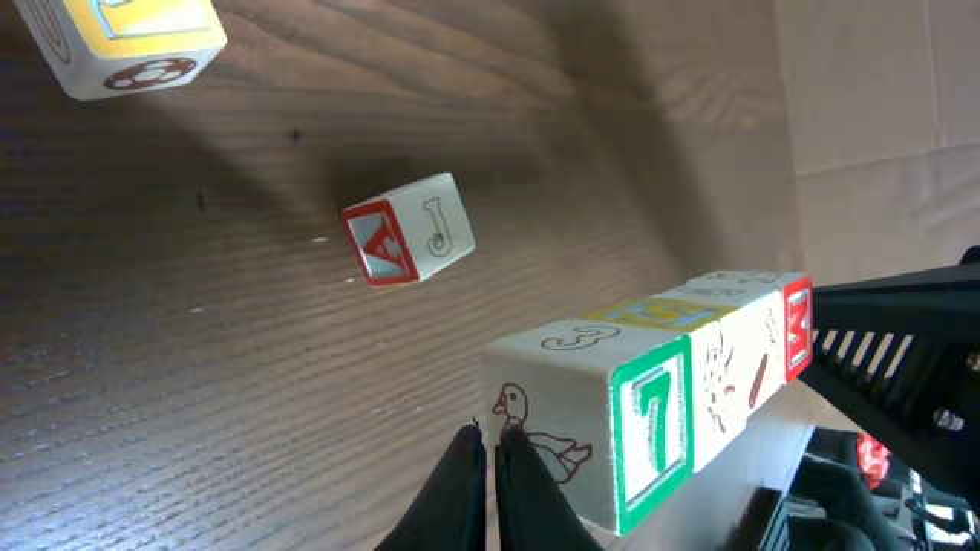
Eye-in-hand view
Determine whether the hammer picture cube at <409, 231> is down or up from the ladybird block at <124, 46> in the image. -> down
The ladybird block at <124, 46> is fixed in place; which horizontal direction should the hammer picture cube at <409, 231> be shifted to reach it? -> left
How does the hammer picture cube at <409, 231> compare with the ladybird block at <124, 46> in distance from the camera? Answer closer or farther. -> farther
Is the hammer picture cube at <409, 231> too wide to fit in a gripper that opens to 0.08 metres? Answer yes or no. -> No.
